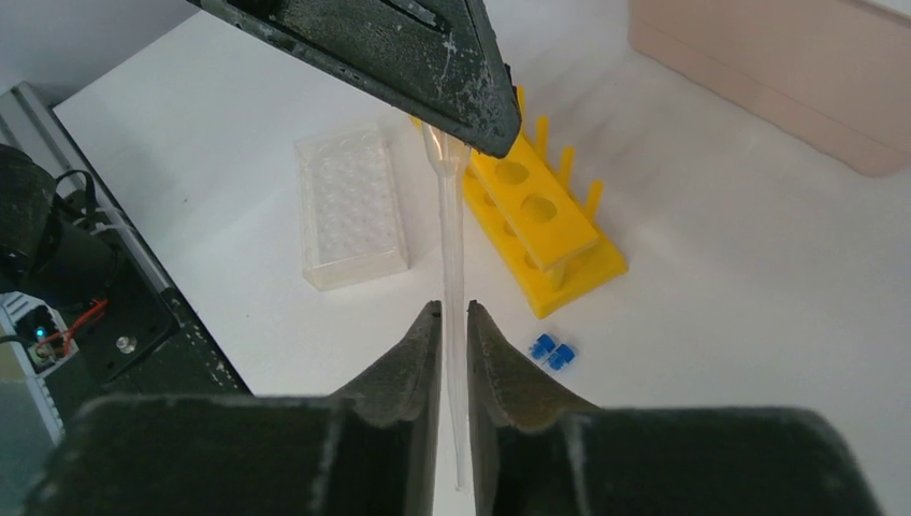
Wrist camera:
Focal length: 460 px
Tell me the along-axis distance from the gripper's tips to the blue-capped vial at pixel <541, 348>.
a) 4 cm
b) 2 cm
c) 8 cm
c)
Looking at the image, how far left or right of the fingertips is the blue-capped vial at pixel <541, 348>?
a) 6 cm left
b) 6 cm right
b)
